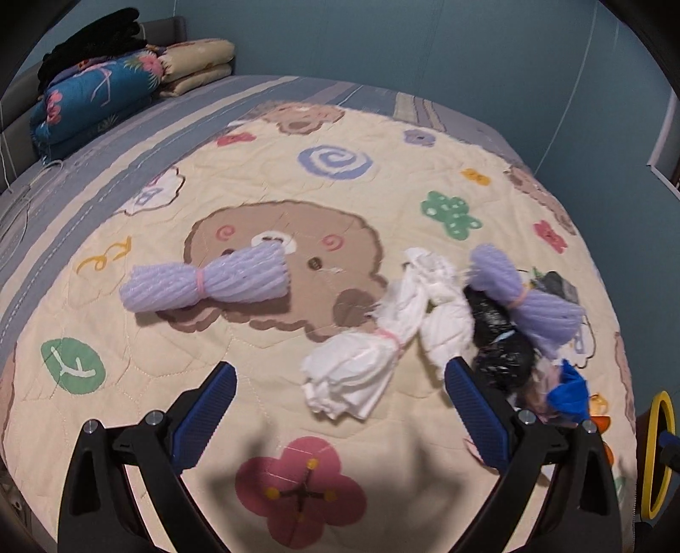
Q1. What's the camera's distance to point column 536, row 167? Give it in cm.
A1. 117.2 cm.

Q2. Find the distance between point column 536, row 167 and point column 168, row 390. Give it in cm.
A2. 190.7 cm.

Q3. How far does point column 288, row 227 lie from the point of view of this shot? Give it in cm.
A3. 27.9 cm.

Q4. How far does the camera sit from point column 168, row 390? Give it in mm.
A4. 156 mm.

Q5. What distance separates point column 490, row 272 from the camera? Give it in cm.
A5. 20.3 cm.

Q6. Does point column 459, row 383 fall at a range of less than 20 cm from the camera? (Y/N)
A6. Y.

